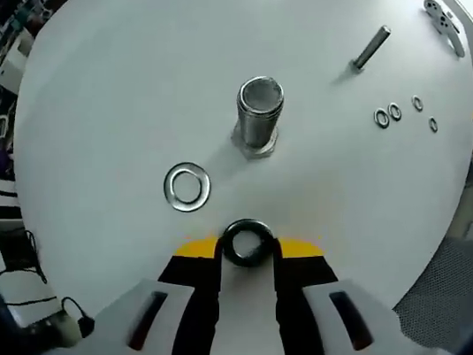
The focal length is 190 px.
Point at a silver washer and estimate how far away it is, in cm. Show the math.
Location: (193, 169)
Opposite edges: (186, 162), (186, 212)
Apparent span = 212 - 162 = 50 px
Real span ~ 3.7 cm
Distance from the camera = focal length * real span / apparent span = 190 * 3.7 / 50 = 14.1 cm
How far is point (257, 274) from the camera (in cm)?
12.0
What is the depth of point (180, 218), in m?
0.128
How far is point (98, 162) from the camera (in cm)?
13.6
